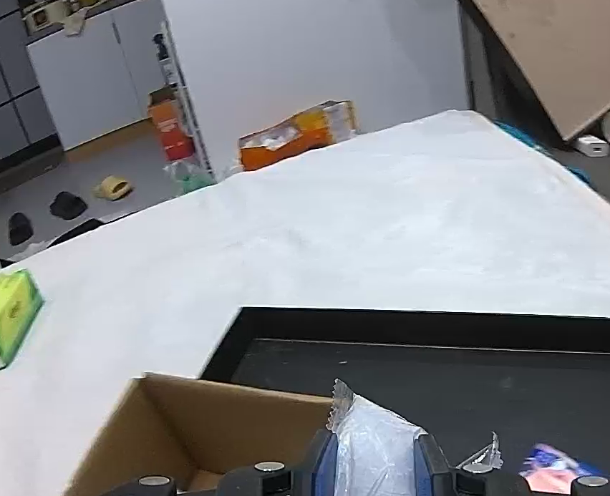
1. Of the surface at (540, 215) and the surface at (0, 270), which sits deeper in the scene?
the surface at (0, 270)
2. Quick one: depth of the surface at (85, 44)?
242.3 cm
3. What's the distance from my viewpoint to the surface at (419, 384)?
37.0 cm
4. Need depth of the surface at (558, 185) from the camera.
54.9 cm
5. Compute the depth of the surface at (421, 447) in camera coordinates.
11.5 cm
6. Please report the distance between the lens and the surface at (289, 371).
41.5 cm
7. What's the distance between the surface at (558, 185) and the surface at (421, 447)?
51.7 cm
